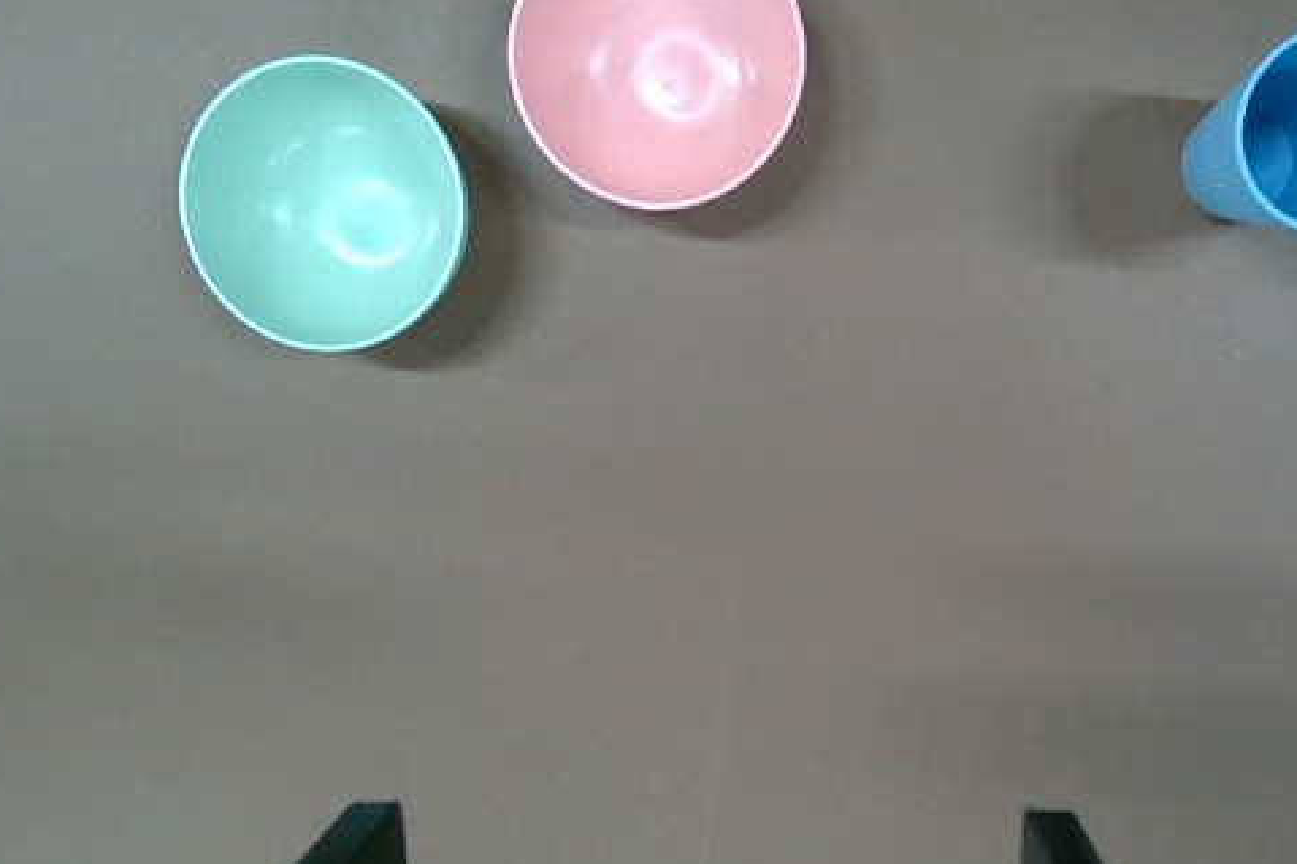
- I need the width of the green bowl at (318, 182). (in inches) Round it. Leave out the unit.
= 5
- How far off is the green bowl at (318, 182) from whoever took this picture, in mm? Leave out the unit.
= 526
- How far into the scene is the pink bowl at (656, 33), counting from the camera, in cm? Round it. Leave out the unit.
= 51
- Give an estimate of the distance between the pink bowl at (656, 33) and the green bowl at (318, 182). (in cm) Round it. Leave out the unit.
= 19
